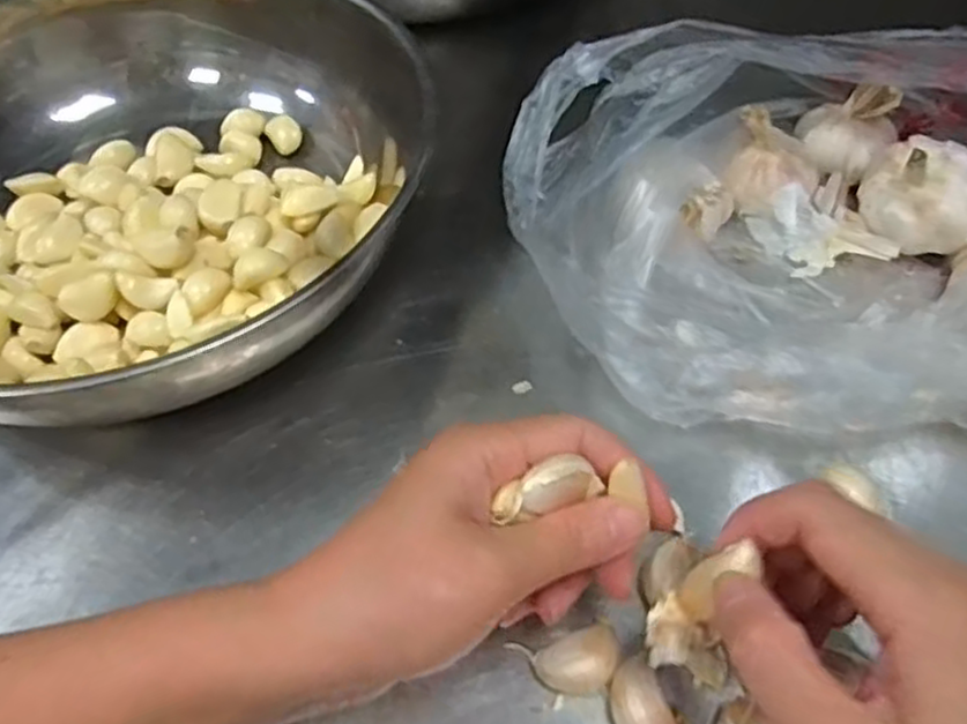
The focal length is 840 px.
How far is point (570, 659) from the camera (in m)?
0.302
